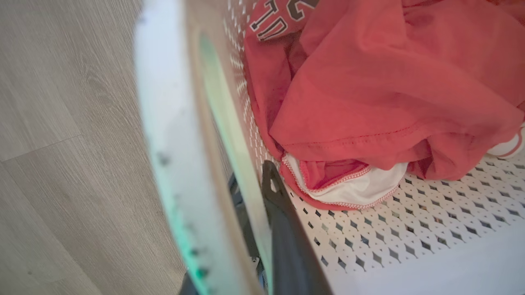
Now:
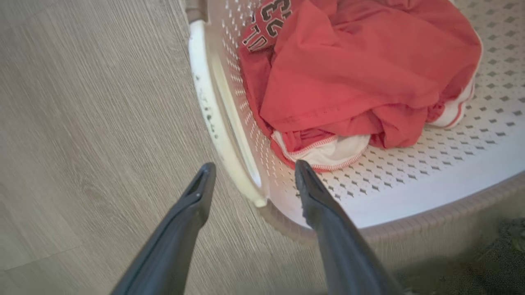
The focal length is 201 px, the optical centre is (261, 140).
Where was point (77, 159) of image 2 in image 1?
[84, 52]
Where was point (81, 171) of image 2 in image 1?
[87, 63]
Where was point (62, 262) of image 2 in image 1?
[61, 151]
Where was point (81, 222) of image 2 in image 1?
[82, 111]
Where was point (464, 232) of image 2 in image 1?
hidden
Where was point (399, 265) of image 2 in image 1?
hidden
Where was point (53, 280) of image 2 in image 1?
[50, 172]
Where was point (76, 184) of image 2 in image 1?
[81, 74]
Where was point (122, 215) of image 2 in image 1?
[120, 106]
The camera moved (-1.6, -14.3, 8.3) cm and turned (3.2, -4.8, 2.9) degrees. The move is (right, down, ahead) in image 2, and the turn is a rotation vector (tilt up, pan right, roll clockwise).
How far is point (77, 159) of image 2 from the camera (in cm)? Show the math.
Same point in image 1: (84, 52)
Lens distortion: too large to triangulate
Depth: about 27.5 cm
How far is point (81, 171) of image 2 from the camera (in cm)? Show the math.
Same point in image 1: (87, 63)
Lens distortion: too large to triangulate
Depth: about 27.9 cm
